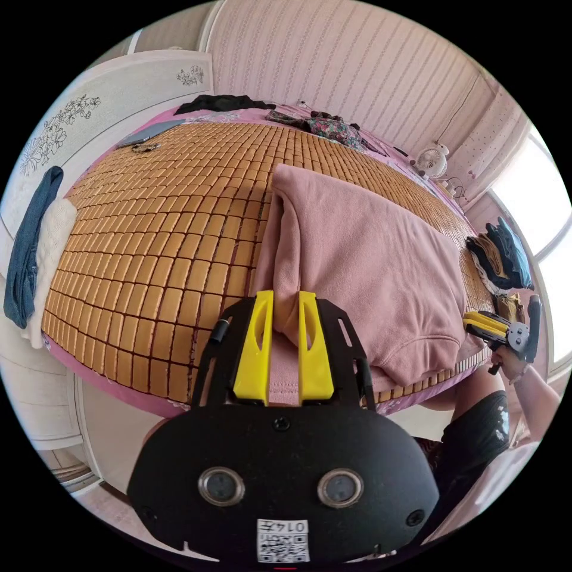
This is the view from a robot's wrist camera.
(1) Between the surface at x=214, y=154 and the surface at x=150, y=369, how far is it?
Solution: 45.8 cm
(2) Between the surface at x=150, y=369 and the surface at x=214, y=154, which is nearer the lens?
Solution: The surface at x=150, y=369
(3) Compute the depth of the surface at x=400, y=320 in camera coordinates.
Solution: 19.5 cm
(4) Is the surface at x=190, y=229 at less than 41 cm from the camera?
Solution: Yes
